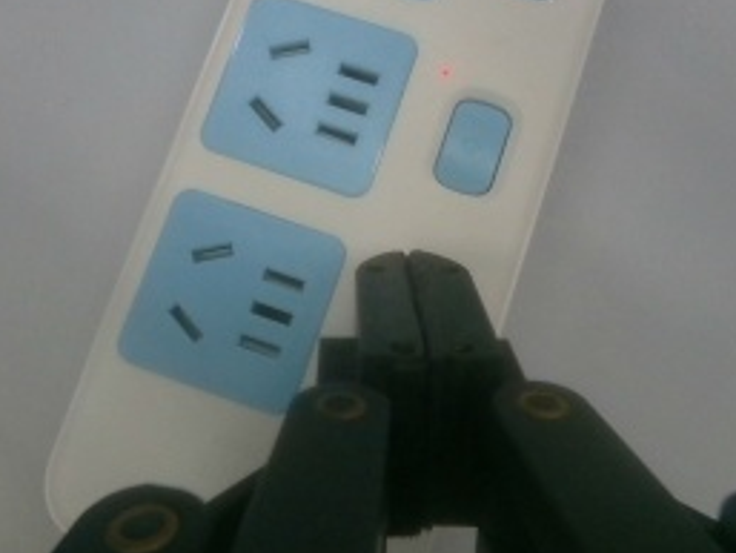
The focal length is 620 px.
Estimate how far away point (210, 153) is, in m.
0.12
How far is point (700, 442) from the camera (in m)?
0.14
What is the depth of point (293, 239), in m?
0.12
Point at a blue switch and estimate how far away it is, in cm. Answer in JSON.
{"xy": [479, 124], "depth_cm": 11.8}
